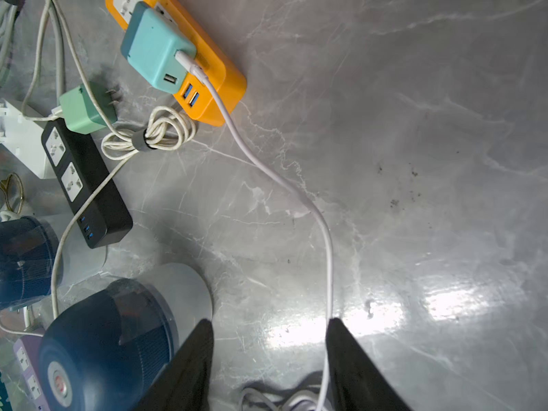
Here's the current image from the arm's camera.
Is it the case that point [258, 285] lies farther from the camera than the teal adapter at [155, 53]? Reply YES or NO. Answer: YES.
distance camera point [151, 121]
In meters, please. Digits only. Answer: 0.208
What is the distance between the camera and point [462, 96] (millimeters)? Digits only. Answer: 145
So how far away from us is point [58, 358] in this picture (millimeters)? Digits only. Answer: 151
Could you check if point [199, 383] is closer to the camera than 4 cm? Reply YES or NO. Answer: NO.
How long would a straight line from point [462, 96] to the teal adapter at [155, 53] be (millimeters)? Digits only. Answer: 205
